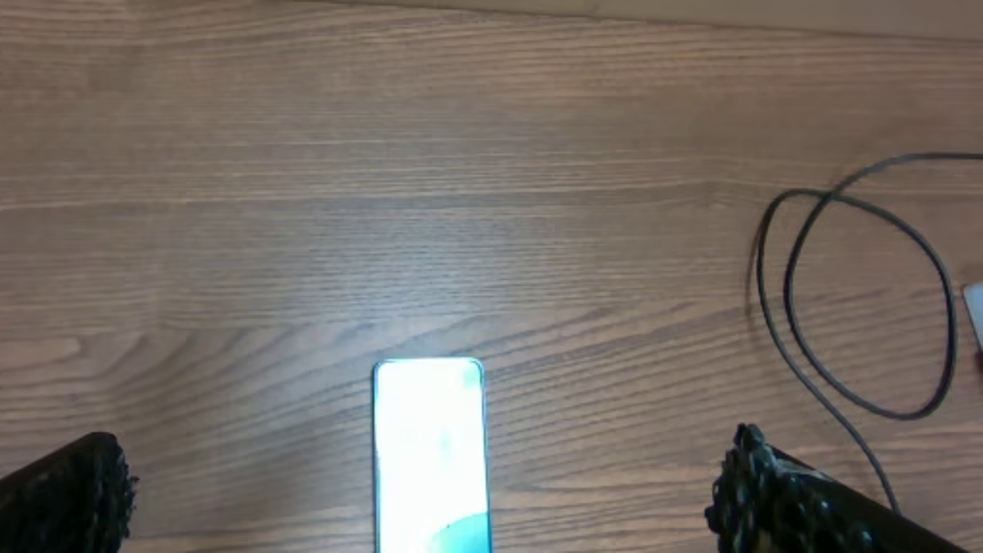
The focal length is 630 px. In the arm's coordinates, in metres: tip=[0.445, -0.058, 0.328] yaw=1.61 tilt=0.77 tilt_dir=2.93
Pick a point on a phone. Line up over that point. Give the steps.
Phone: at (429, 409)
Going straight down, the gripper lands at: (308, 440)
Gap right in the image ≈ 0.078 m
Gap up in the image ≈ 0.021 m
Image right, in the arm's axes = (cos(yaw), sin(yaw)) = (cos(1.61), sin(1.61)) = (-0.039, 0.999)
Image up, in the arm's axes = (-sin(yaw), cos(yaw)) = (-0.999, -0.039)
Move = gap right * image right + gap up * image up = 0.078 * (-0.039, 0.999) + 0.021 * (-0.999, -0.039) = (-0.024, 0.077) m
Goal = tip + move = (0.445, -0.058) + (-0.024, 0.077) = (0.421, 0.019) m
Length of the move = sqrt((-0.024)^2 + 0.077^2) = 0.081 m
Lined up already (within 0.02 m)? 0.081 >= 0.02, so no
